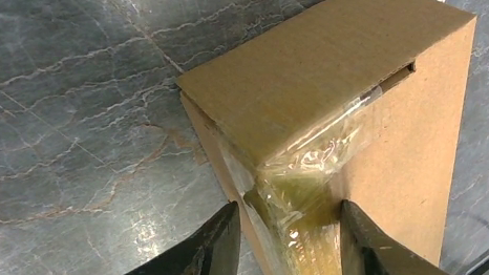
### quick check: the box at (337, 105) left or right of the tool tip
right

